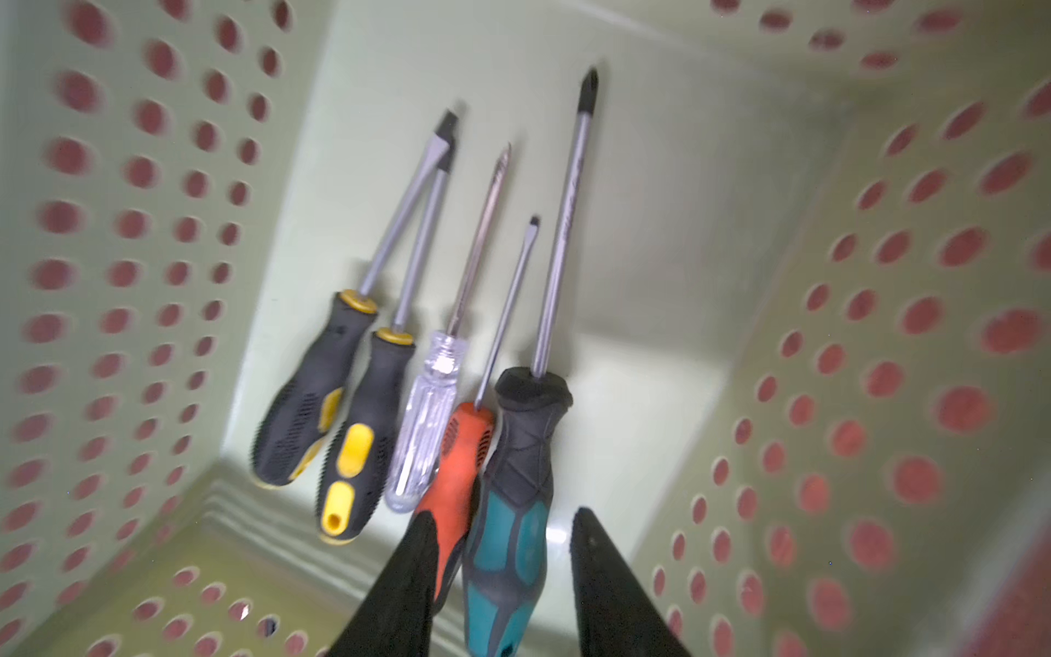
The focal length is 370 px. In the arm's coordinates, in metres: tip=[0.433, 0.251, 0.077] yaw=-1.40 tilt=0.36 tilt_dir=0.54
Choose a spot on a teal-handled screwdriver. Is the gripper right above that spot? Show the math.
Teal-handled screwdriver: at (521, 455)
Spot straight below the gripper: (529, 459)
Error right in the picture ≈ -0.003 m
Error up in the picture ≈ 0.001 m
Picture right, in the arm's axes = (cos(yaw), sin(yaw)) = (cos(-1.40), sin(-1.40)) = (0.170, -0.985)
Picture up, in the arm's axes = (-sin(yaw), cos(yaw)) = (0.985, 0.170)
Move = error right × picture right + error up × picture up = -0.003 × (0.170, -0.985) + 0.001 × (0.985, 0.170) = (0.000, 0.003) m
Goal = tip + move = (0.433, 0.251) + (0.000, 0.003) = (0.433, 0.254) m
Length of the move = √(0.000² + 0.003²) = 0.003 m
Lined up (within 0.02 m)? 0.003 < 0.02, so yes
